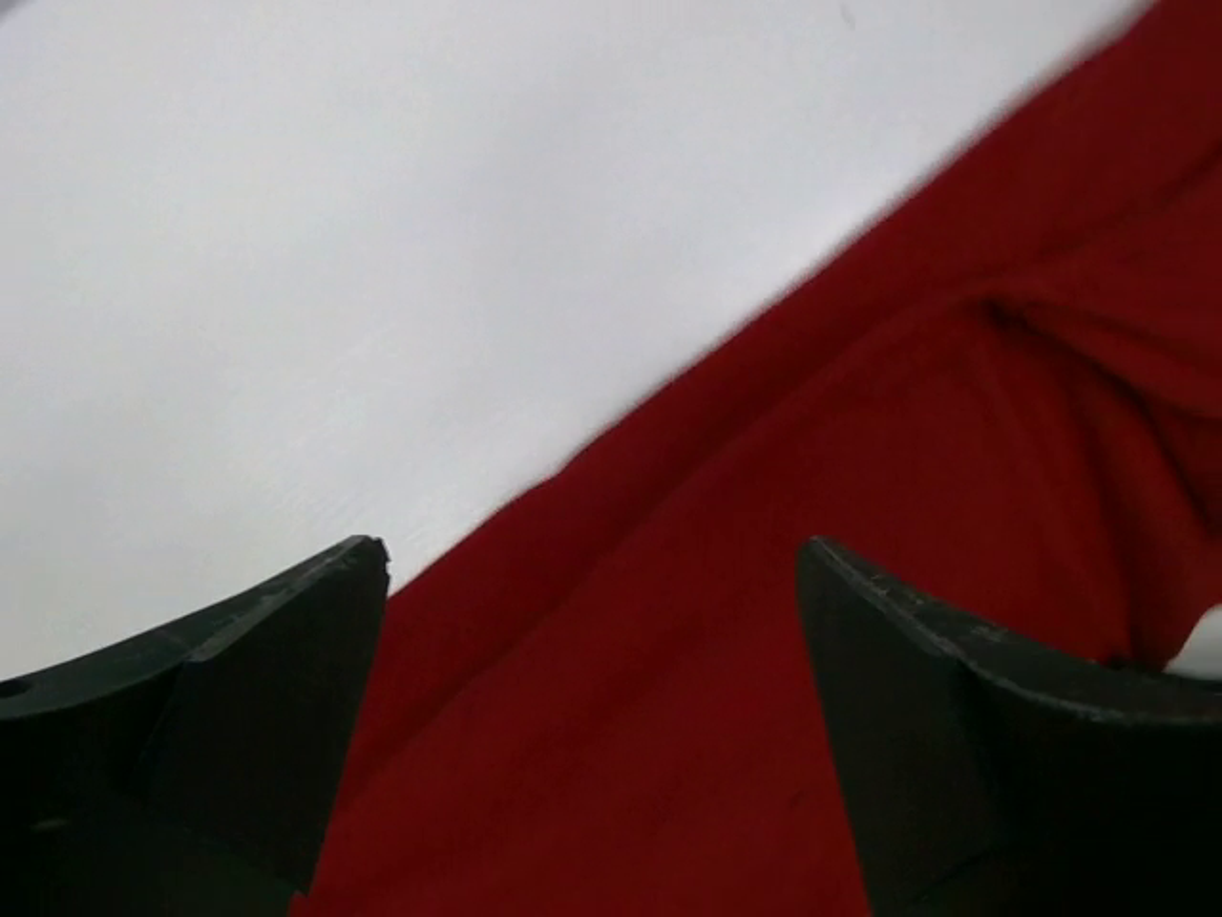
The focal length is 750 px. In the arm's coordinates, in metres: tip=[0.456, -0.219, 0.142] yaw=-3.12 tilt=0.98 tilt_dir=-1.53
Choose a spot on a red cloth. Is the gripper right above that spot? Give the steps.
Red cloth: at (982, 402)
Where the gripper would land: (605, 546)
Error right in the picture: about 0.124 m
Error up in the picture: about 0.047 m
Picture right, in the arm's axes = (cos(yaw), sin(yaw)) = (cos(-3.12), sin(-3.12)) = (-1.000, -0.022)
Picture up, in the arm's axes = (-sin(yaw), cos(yaw)) = (0.022, -1.000)
Move = error right * picture right + error up * picture up = 0.124 * (-1.000, -0.022) + 0.047 * (0.022, -1.000) = (-0.123, -0.050) m
Target = tip + move = (0.456, -0.219) + (-0.123, -0.050) = (0.333, -0.269) m
Length of the move = sqrt((-0.123)^2 + (-0.050)^2) = 0.133 m
Lined up (within 0.02 m)? 0.133 >= 0.02, so no
